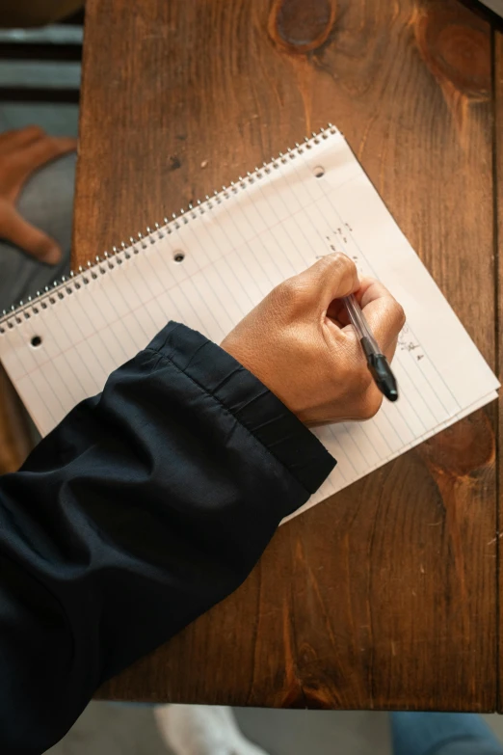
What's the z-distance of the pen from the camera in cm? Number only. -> 59.7
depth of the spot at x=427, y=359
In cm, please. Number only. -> 67.1
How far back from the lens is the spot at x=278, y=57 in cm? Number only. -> 71.6
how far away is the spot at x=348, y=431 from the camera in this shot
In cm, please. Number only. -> 66.3
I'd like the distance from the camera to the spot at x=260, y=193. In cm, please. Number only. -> 69.2
